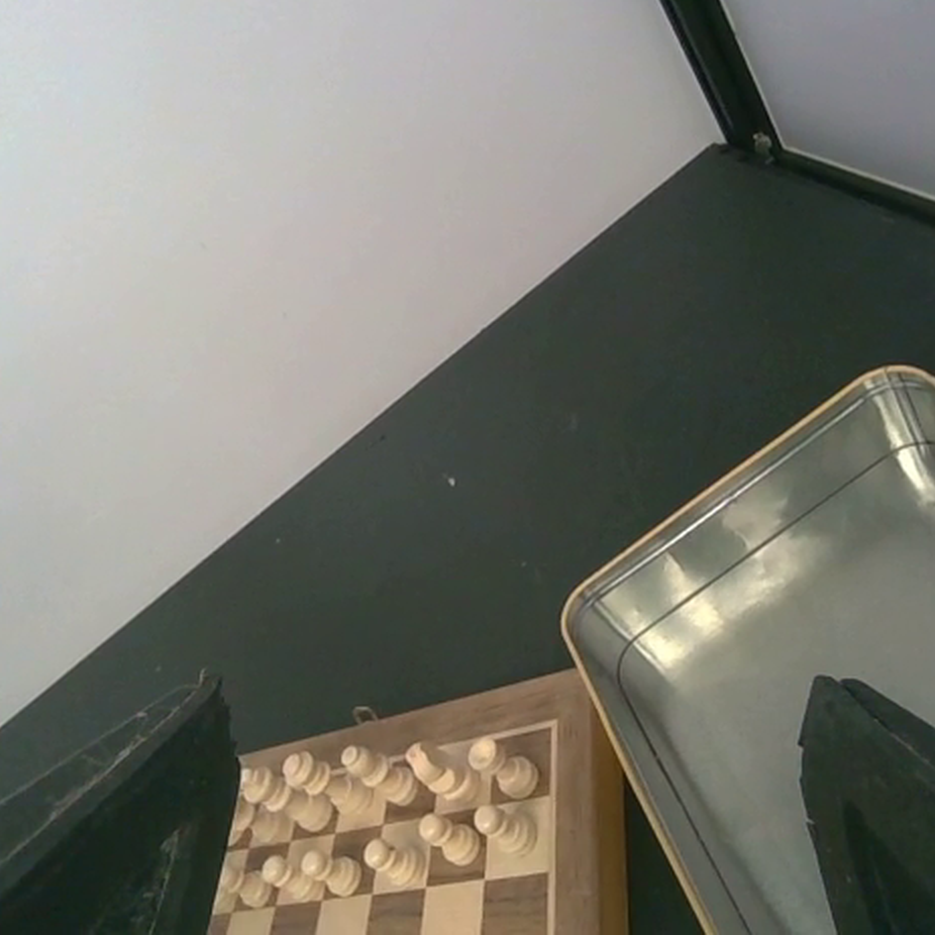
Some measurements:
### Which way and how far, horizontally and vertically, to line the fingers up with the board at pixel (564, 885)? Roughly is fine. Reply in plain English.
Go 2 cm to the right and 21 cm down.

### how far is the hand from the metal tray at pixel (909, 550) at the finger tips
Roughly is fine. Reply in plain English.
Distance is 29 cm.

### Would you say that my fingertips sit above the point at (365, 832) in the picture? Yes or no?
Yes.

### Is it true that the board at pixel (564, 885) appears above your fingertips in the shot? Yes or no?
No.

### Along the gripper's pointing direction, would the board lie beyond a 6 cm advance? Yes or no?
Yes.

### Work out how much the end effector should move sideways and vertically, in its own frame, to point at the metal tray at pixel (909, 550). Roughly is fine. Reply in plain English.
To line the gripper up with the metal tray at pixel (909, 550) in its own frame, it should move 17 cm to the right and 11 cm down.

